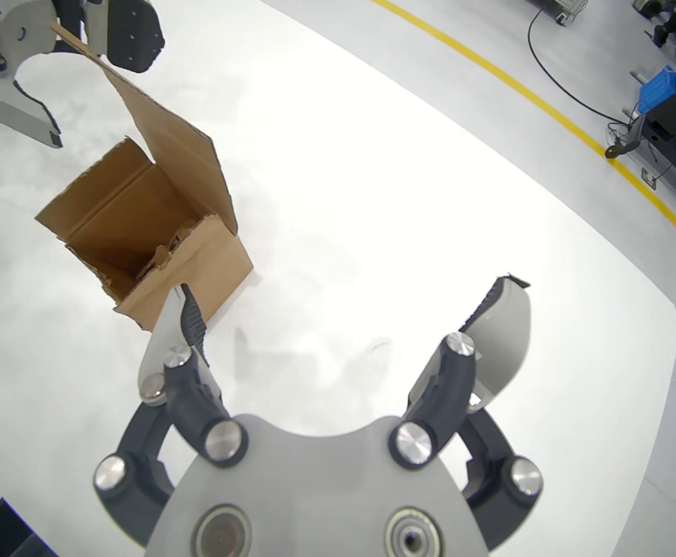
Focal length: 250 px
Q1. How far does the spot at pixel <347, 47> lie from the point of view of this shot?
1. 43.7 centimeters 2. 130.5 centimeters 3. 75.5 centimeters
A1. 2

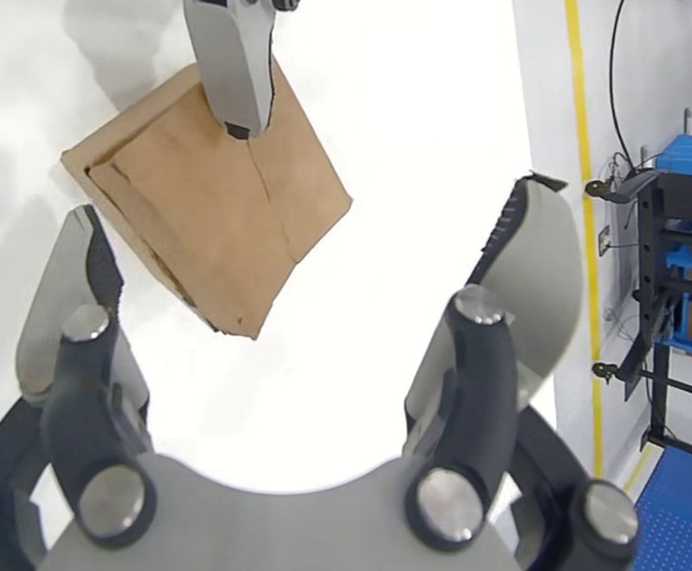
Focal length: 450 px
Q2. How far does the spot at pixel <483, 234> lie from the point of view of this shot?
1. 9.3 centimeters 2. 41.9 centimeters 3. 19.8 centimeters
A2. 2

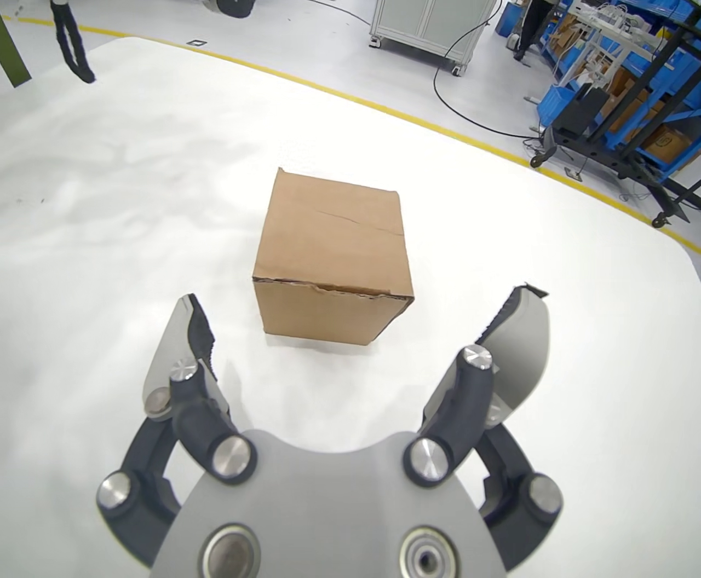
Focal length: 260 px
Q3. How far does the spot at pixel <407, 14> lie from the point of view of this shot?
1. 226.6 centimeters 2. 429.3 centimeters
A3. 1

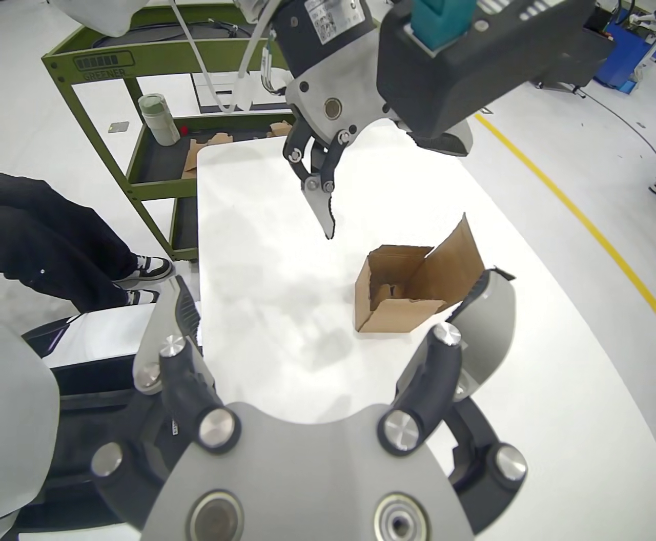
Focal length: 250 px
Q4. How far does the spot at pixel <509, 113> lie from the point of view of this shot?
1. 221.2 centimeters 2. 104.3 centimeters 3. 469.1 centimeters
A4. 1

